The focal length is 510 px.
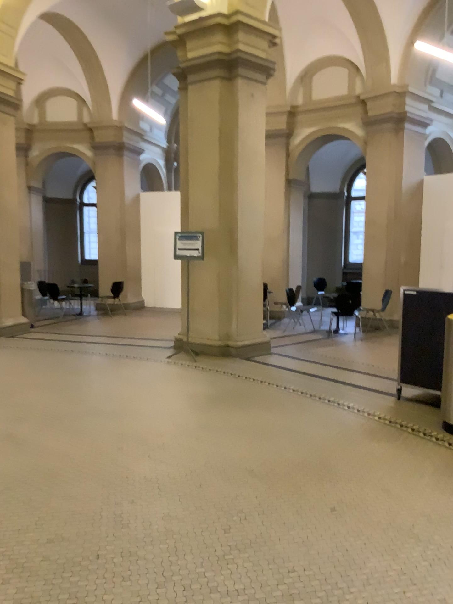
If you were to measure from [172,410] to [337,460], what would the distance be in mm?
1723

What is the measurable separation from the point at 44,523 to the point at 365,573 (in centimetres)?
173

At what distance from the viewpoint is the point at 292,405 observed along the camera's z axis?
4961 millimetres

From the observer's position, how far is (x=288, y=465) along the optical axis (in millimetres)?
3613

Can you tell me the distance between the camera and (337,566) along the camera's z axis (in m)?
2.49

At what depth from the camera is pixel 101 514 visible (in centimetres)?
293

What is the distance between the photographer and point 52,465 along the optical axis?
11.7 ft

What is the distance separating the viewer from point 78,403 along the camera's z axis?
194 inches

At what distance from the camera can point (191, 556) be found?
100 inches

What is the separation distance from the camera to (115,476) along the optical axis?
3.41 m

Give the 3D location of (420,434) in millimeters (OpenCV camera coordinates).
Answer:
(1602, 1114, 4219)

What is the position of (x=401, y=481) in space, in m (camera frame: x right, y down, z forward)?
(1.15, 1.20, 3.37)

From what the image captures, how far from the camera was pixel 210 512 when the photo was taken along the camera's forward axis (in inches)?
117

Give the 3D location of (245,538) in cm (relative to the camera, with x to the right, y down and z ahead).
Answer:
(10, 127, 271)
